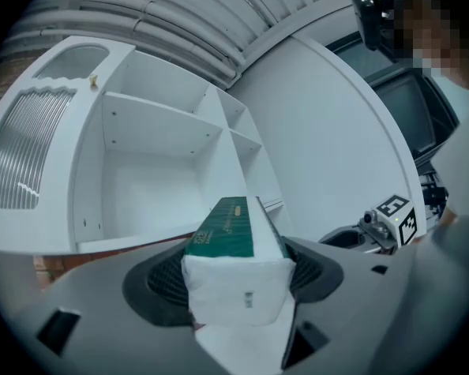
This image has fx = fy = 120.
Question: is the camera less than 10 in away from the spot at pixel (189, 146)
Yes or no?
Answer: no

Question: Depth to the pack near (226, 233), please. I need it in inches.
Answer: 3.4 in

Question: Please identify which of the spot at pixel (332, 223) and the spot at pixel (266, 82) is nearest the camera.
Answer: the spot at pixel (332, 223)

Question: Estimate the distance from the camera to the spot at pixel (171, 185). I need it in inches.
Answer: 18.1 in

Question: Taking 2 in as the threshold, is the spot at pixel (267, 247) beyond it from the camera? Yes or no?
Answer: yes

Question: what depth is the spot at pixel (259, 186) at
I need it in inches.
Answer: 25.5 in

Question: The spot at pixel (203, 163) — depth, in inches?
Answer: 20.2 in

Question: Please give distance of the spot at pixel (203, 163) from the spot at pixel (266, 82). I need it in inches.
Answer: 42.9 in

